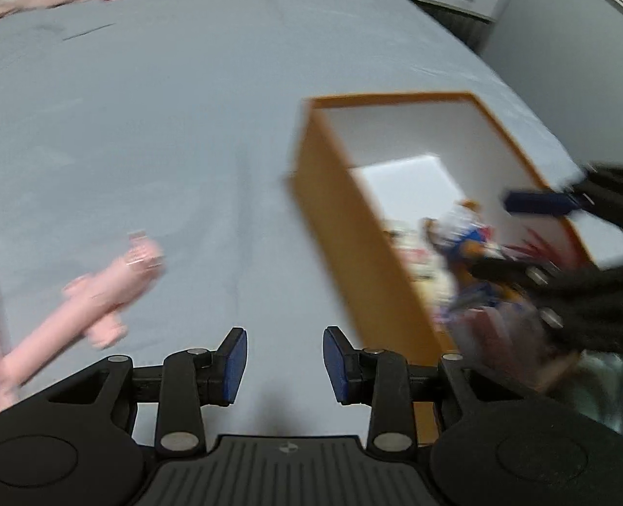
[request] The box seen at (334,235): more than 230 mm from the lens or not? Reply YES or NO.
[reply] YES
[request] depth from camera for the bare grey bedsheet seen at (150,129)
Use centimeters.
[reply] 35.4 cm
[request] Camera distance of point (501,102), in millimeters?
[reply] 584 mm
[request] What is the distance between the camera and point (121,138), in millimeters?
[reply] 340 mm
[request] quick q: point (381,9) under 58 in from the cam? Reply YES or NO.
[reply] YES
